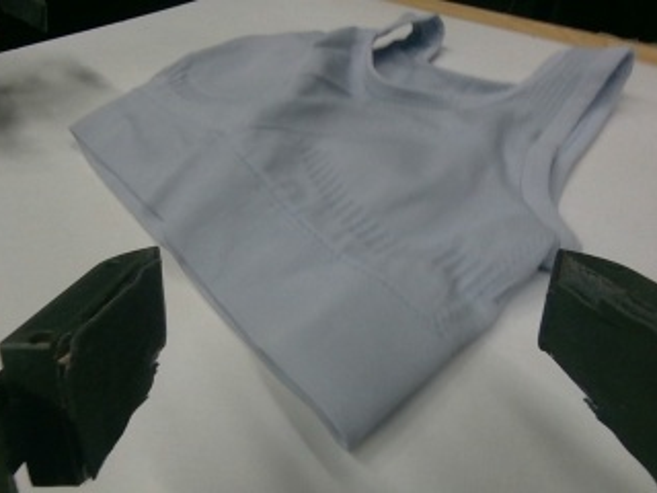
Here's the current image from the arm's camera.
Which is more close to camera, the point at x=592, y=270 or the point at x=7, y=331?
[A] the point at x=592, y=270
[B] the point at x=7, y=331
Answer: A
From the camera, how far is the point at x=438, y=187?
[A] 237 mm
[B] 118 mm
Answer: A
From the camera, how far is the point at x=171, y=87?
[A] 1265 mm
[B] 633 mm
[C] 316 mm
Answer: C
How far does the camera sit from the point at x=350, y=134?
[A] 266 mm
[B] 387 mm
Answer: A
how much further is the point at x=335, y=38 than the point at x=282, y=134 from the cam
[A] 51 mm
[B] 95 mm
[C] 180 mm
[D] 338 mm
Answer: B
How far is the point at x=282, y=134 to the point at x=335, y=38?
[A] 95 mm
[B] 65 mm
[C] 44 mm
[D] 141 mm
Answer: D
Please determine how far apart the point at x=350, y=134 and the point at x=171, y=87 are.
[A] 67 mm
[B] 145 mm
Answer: B
